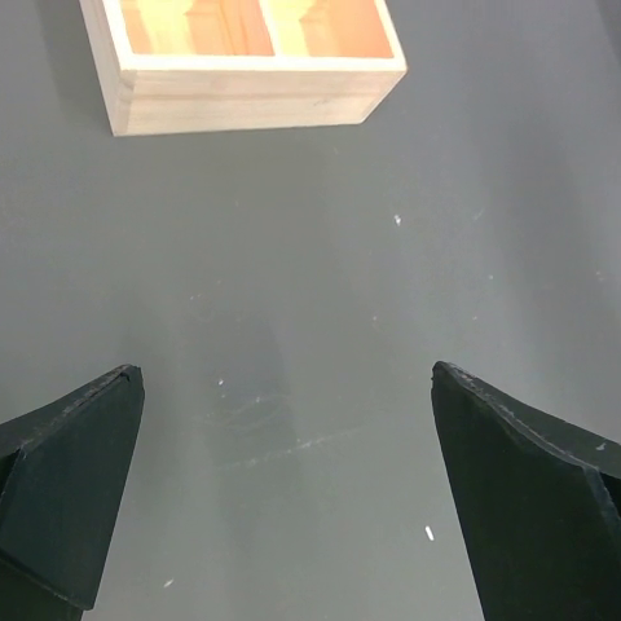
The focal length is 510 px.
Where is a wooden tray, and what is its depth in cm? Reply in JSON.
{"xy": [185, 65], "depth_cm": 23.5}
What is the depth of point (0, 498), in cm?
7.9
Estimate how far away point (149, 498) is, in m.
0.235
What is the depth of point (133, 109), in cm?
25.3
